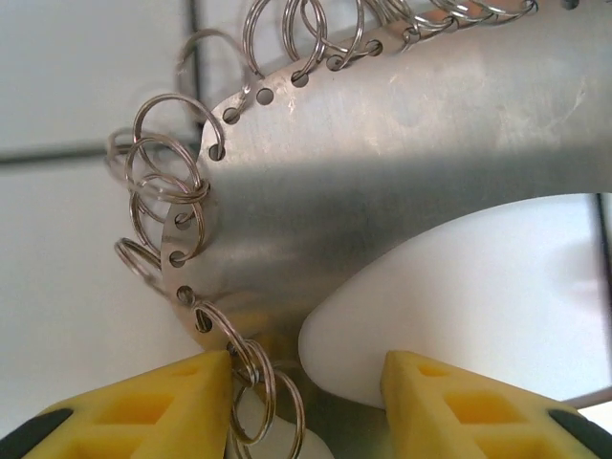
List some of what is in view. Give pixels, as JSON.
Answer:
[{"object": "keyring", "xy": [360, 35]}]

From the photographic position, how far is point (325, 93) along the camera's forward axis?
94 millimetres

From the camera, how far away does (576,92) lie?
0.090 m

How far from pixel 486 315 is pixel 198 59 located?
9.7cm

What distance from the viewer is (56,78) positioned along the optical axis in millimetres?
100

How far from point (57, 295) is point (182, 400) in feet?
0.174

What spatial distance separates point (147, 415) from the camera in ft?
0.240

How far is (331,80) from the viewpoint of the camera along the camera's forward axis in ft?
0.307

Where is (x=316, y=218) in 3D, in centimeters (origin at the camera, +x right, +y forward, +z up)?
(0.3, 9.3, 0.3)

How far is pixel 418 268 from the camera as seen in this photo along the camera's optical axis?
0.091m

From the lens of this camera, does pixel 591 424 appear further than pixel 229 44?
No

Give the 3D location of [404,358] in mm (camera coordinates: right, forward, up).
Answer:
(23, 85, -29)

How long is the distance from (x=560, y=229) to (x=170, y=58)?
0.350 ft

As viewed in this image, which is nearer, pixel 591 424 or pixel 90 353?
pixel 591 424

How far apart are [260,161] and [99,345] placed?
63mm

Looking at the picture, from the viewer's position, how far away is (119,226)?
0.097m

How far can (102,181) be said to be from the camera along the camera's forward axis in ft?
0.322
